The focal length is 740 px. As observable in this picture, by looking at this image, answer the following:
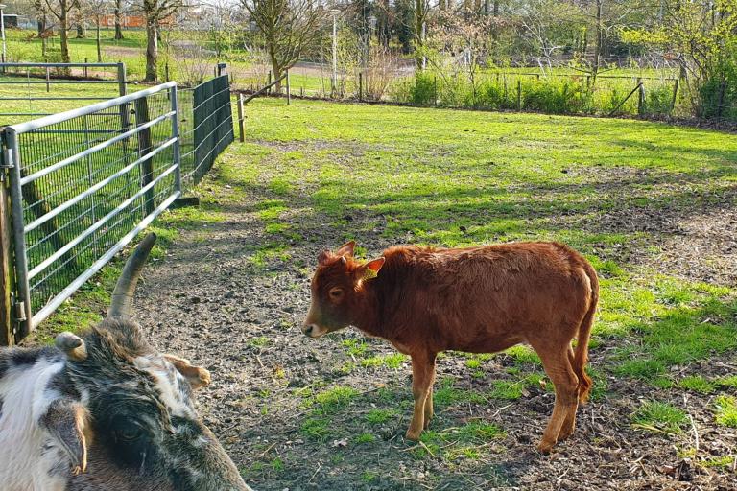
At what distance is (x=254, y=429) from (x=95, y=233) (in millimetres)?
3921

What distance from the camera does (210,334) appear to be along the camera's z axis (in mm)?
6711

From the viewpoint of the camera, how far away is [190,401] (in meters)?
3.03

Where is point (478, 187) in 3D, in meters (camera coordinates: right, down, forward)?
(1.92, -1.01, 12.86)

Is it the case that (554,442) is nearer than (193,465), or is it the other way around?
(193,465)

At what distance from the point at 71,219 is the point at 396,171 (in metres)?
7.83

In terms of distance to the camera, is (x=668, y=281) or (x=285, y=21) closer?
(x=668, y=281)

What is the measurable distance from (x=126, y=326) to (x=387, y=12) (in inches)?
1822

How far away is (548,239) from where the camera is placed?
9414 millimetres

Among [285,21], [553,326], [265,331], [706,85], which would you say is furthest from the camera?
[285,21]

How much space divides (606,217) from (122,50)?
151 ft

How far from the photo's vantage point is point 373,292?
16.1 feet

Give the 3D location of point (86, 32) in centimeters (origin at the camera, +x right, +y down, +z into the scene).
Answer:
(-2425, -1839, 6338)

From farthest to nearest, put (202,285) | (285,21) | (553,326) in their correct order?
(285,21) > (202,285) > (553,326)

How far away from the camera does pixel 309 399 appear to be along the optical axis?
5.45 metres

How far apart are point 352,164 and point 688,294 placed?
884 cm

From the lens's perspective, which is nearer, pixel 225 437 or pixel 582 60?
pixel 225 437

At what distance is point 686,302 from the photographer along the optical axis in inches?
283

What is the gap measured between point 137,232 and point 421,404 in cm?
591

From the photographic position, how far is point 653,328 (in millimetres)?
6523

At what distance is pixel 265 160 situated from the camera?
611 inches

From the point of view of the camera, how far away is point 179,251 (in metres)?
9.09

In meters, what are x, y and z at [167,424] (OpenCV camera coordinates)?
(-0.78, 0.69, 2.85)
